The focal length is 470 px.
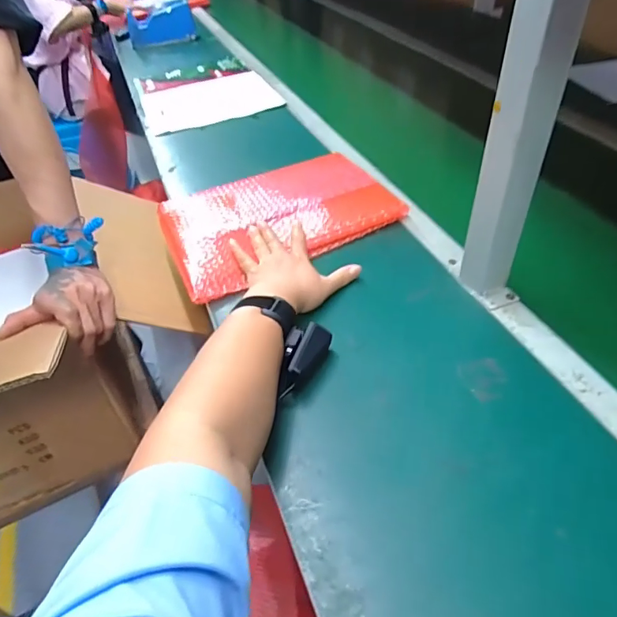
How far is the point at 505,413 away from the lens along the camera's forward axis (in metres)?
0.448

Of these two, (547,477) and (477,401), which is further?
(477,401)

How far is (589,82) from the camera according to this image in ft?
3.183

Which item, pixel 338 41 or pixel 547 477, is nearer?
pixel 547 477

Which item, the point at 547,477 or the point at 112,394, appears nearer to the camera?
the point at 547,477

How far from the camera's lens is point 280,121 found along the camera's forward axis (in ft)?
3.334

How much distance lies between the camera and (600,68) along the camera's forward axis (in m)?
1.004

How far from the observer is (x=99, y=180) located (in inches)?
71.40

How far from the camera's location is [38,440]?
64.8cm

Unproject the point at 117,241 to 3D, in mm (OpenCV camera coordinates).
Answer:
(-290, -102, 722)

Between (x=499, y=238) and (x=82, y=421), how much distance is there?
23.51 inches

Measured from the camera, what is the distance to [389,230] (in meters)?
0.676

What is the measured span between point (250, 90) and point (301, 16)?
1.334 m

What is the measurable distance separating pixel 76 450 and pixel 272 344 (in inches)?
17.04

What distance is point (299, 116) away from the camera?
39.07 inches

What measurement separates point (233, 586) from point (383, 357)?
30.0cm

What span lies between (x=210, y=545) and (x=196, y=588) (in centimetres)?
2.5

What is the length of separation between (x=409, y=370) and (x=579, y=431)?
16.2 centimetres

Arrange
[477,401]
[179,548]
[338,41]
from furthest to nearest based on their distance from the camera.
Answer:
[338,41] > [477,401] > [179,548]

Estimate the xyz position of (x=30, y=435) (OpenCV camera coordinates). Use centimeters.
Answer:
(-37.4, 17.1, 63.7)

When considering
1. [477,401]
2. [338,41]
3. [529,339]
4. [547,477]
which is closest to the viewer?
[547,477]

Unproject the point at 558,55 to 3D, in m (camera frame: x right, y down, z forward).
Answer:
(0.207, -0.210, 0.394)

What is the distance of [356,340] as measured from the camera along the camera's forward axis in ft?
1.737
